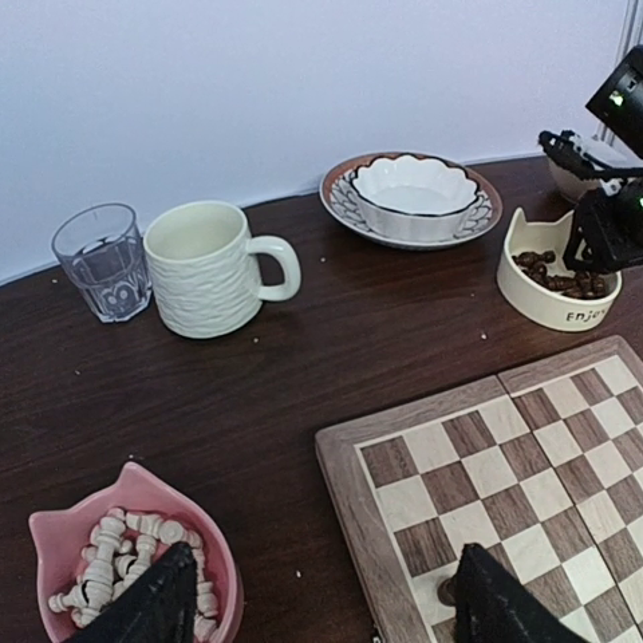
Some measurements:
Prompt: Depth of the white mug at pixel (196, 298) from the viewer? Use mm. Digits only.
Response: 354

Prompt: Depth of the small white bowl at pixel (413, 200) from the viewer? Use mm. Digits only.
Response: 504

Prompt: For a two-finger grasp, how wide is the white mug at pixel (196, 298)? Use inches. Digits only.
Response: 4.6

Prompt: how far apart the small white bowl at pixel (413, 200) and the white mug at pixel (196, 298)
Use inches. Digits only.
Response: 11.3

